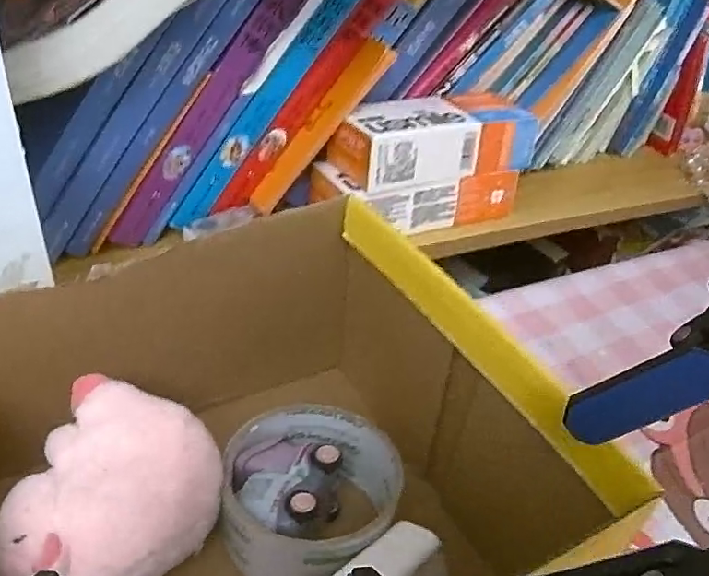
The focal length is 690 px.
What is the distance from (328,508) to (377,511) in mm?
23

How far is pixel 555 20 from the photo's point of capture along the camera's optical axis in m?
0.52

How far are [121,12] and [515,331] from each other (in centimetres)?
31.8

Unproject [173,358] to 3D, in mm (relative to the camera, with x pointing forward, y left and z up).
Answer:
(340, 92, -35)

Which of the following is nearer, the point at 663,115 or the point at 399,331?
the point at 399,331

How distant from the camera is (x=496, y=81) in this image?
509mm

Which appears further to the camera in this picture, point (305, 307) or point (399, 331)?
point (305, 307)

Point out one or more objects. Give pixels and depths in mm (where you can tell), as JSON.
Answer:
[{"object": "pink plush toy", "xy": [113, 501], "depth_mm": 241}, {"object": "toy car", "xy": [299, 487], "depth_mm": 290}, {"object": "white charger", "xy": [395, 561]}, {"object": "cardboard box", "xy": [428, 279], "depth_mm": 306}]

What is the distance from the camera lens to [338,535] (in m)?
0.29

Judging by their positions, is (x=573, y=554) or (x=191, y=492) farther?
(x=191, y=492)

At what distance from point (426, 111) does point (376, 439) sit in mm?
238

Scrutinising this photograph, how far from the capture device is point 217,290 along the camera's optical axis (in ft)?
1.10

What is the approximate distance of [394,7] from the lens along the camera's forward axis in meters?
0.44

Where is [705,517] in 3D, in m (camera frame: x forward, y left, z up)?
(0.351, -0.212, -0.120)

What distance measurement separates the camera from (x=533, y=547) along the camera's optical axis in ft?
0.92

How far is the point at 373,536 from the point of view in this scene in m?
0.27

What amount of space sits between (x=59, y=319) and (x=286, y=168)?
0.672 feet

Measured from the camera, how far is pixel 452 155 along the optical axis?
0.45 m
